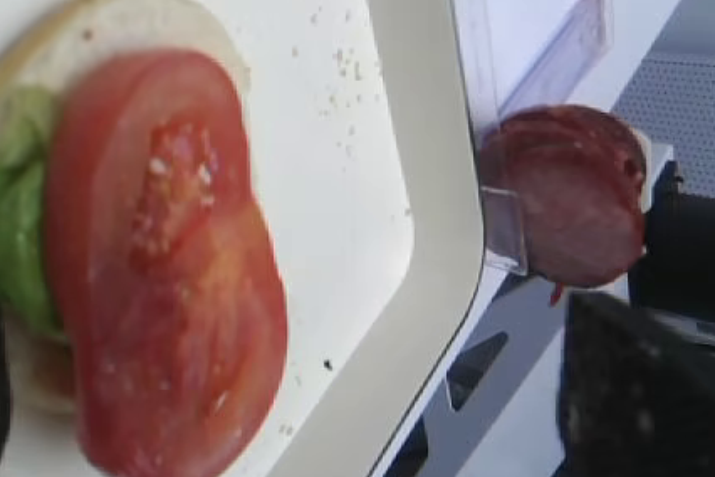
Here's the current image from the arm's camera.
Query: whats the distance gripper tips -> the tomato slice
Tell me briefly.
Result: The distance from the fingertips to the tomato slice is 1.7 inches.
